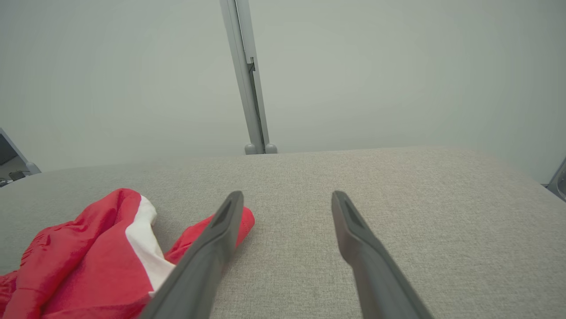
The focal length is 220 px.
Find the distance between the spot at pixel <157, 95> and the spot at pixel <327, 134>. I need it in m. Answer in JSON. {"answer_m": 0.557}
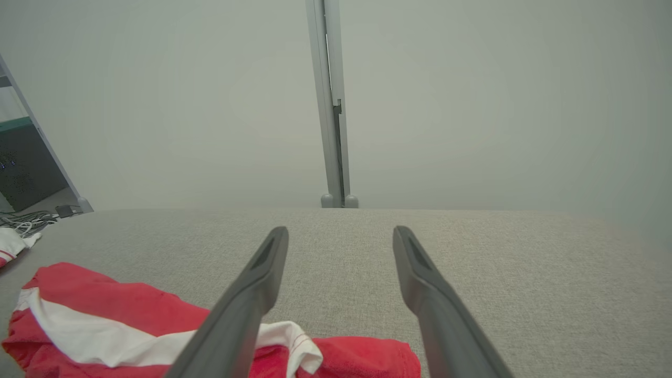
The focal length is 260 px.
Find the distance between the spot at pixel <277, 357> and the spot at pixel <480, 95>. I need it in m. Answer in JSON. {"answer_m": 0.646}
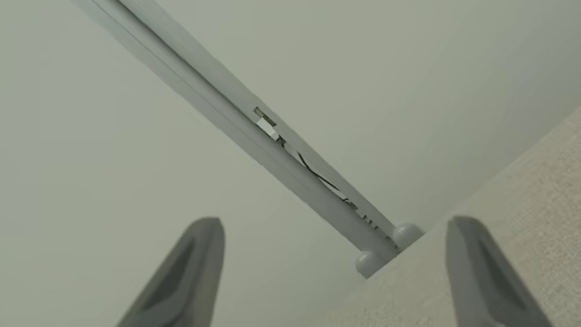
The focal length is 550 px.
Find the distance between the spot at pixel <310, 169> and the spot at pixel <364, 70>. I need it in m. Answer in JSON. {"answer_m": 0.157}
